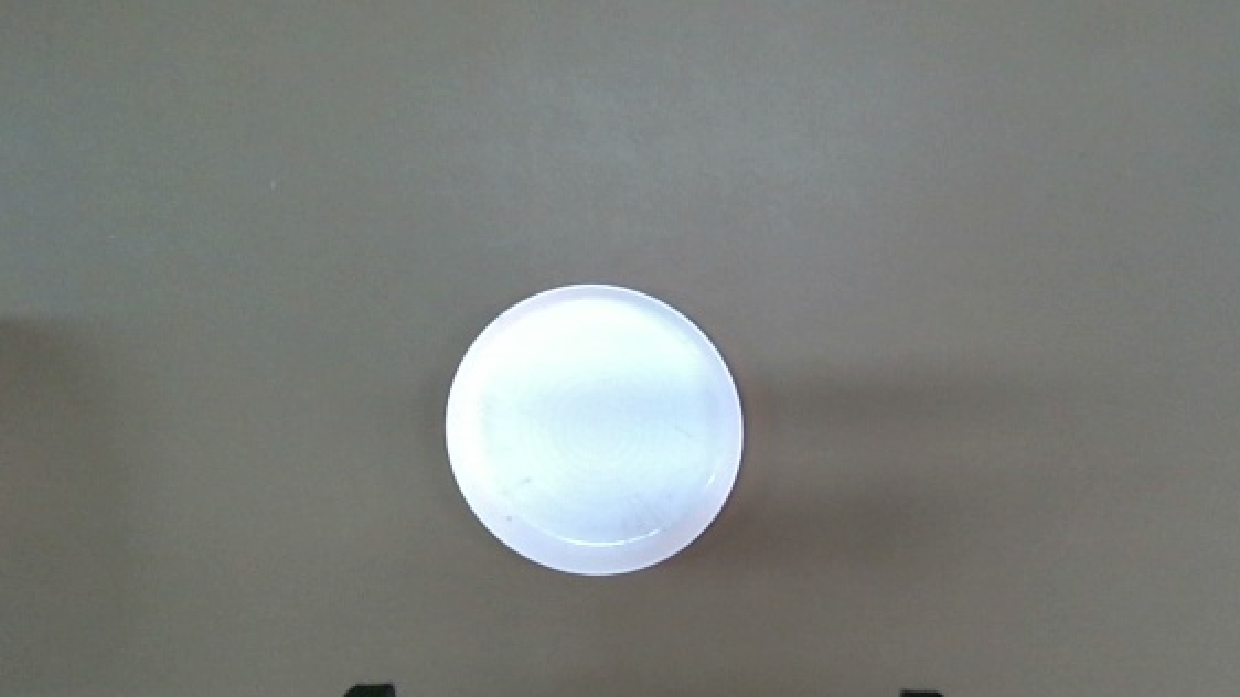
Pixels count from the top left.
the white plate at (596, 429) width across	7 inches.
